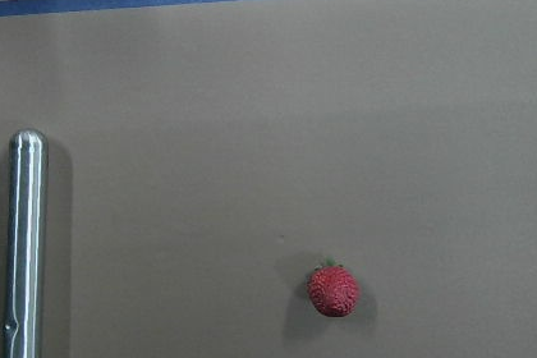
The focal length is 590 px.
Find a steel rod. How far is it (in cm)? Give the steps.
Position in the image: (23, 276)
Opposite edges: (6, 279), (41, 280)
Size in pixels = √((41 − 6)² + (280 − 279)²) = 35 px
Physical size ≈ 2.1 cm
Depth = focal length × physical size ÷ size in pixels = 590 × 2.1 ÷ 35 = 35.4 cm
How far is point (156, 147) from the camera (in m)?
0.378
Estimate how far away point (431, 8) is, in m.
0.379
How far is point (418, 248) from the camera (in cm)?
38.0
